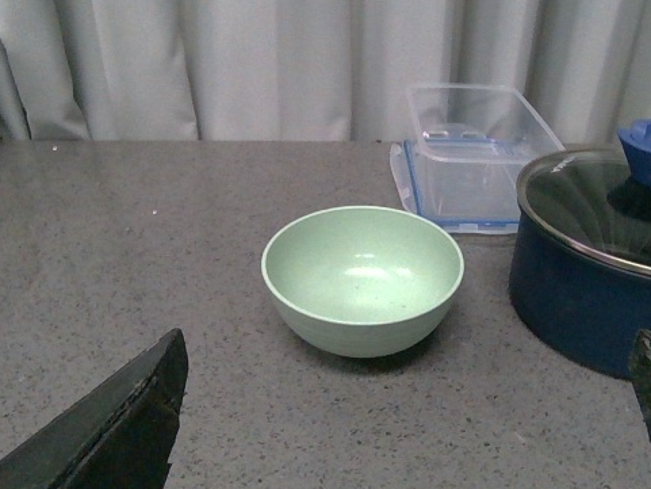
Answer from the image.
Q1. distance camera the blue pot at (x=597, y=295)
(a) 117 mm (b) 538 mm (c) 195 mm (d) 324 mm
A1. d

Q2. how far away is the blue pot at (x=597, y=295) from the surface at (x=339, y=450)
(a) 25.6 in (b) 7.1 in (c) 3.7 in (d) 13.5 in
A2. b

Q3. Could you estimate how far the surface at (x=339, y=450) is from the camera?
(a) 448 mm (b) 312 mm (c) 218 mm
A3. b

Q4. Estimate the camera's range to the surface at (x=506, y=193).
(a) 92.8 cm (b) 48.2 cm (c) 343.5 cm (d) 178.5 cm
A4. b

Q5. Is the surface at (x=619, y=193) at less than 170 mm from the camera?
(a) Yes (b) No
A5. b

